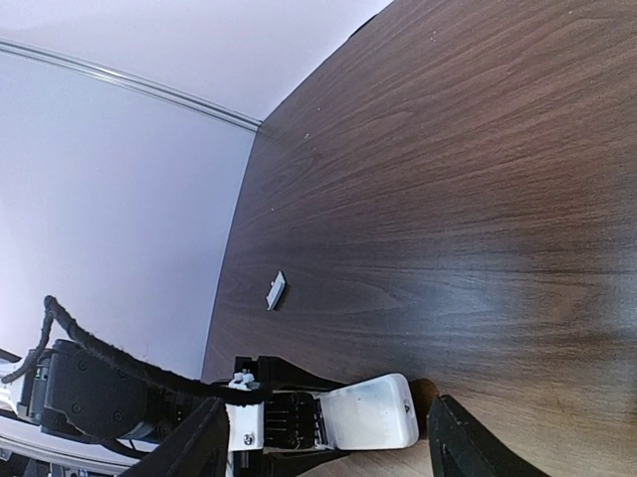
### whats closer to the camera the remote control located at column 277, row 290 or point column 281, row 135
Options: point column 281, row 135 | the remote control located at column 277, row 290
the remote control located at column 277, row 290

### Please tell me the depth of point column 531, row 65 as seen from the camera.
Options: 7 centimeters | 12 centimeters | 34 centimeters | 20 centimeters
20 centimeters

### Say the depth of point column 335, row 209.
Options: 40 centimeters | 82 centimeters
40 centimeters

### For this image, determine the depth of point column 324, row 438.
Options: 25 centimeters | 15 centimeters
25 centimeters

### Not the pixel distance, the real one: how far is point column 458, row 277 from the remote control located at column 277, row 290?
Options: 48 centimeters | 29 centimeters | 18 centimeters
29 centimeters

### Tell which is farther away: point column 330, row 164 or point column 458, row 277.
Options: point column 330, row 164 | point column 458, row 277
point column 330, row 164

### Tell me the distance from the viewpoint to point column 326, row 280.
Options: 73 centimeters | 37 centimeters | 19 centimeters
37 centimeters

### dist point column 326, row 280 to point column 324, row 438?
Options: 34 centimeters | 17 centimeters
17 centimeters

